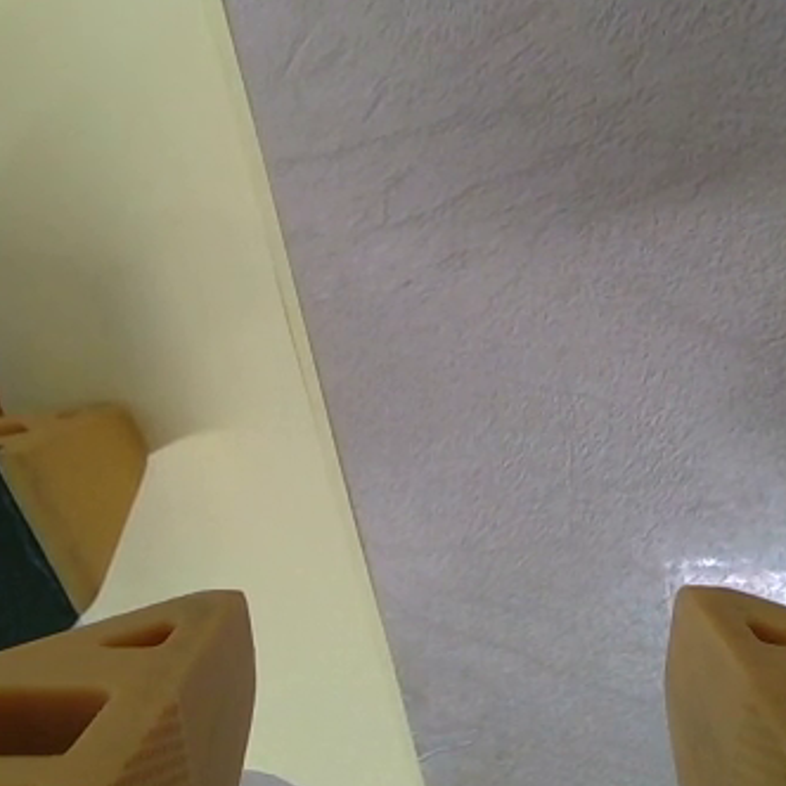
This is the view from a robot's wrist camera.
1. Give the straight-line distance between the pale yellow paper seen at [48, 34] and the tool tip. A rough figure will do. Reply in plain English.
The straight-line distance between the gripper tips and the pale yellow paper is 147mm.
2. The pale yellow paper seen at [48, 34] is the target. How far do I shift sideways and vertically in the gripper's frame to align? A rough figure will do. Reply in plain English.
To center the pale yellow paper seen at [48, 34] on the tool axis, the gripper moves 82mm to the left and 36mm up.
